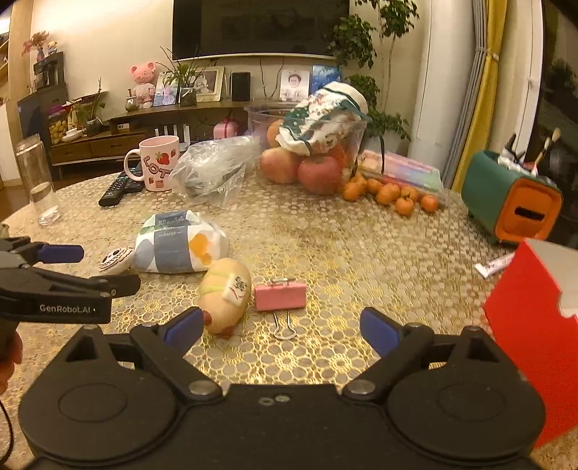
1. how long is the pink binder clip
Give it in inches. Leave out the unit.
2
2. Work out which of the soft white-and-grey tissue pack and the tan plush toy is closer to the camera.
tan plush toy
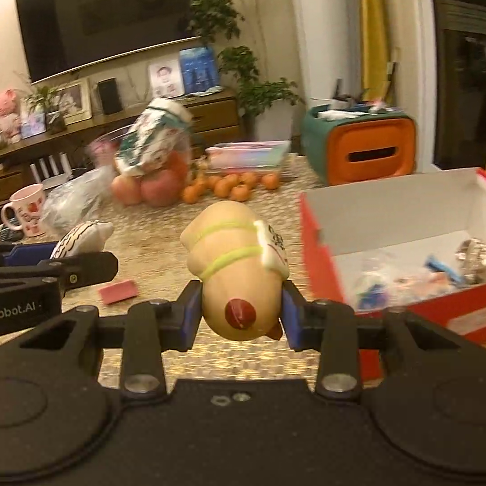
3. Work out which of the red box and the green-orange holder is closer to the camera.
red box
